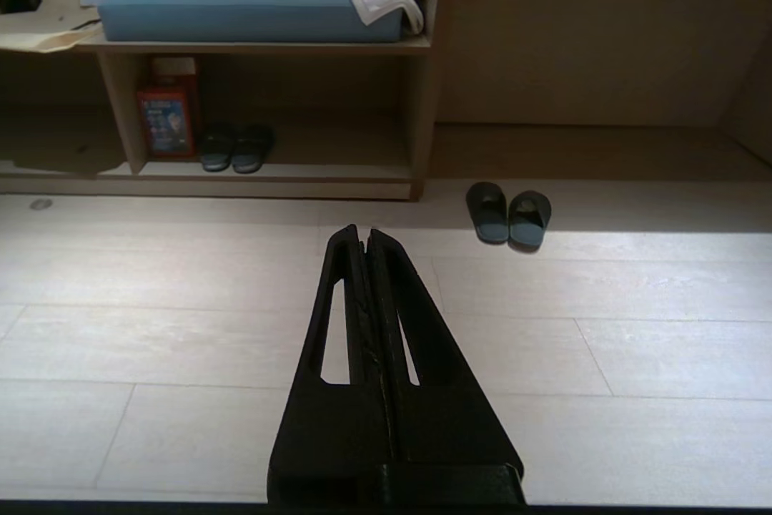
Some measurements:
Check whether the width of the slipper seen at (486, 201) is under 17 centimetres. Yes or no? Yes
